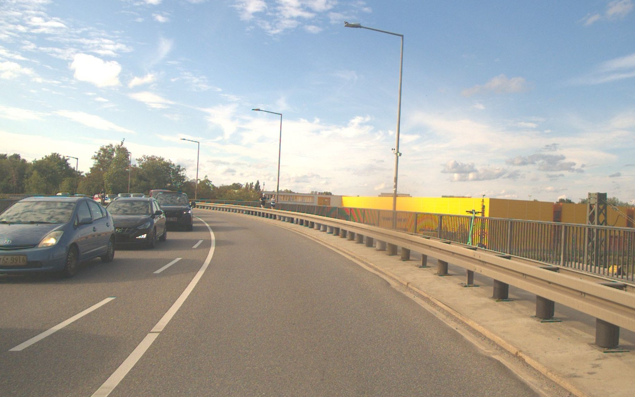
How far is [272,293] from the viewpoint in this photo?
9076 mm

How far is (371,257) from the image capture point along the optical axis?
14180mm

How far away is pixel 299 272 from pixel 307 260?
2387 mm

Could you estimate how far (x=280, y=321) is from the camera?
7018mm

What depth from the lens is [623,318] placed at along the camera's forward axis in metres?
4.79

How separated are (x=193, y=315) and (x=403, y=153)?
18684 millimetres

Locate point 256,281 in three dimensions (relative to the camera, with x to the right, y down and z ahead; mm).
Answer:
(-1109, 1447, 10405)

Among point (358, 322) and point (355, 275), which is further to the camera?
point (355, 275)

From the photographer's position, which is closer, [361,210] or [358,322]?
[358,322]

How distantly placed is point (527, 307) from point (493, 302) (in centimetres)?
53

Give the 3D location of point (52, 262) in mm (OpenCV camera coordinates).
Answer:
(-4735, 1085, 10228)

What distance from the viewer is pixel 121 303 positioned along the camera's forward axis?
813 cm

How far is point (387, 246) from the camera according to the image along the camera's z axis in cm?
1691

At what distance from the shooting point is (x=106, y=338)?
6226 mm

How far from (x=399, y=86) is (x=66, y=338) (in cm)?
2080

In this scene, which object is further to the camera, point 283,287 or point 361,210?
point 361,210

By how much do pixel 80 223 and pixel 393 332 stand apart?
24.5 ft

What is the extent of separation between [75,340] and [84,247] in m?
5.81

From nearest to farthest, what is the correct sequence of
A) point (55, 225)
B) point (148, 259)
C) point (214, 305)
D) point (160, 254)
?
point (214, 305) < point (55, 225) < point (148, 259) < point (160, 254)

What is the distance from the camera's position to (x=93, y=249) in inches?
470

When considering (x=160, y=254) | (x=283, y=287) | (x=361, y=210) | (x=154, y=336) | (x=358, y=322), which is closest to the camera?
(x=154, y=336)

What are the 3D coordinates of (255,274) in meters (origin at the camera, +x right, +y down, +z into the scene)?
(-1.22, 1.44, 11.21)

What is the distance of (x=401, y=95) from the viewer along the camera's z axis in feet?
82.3
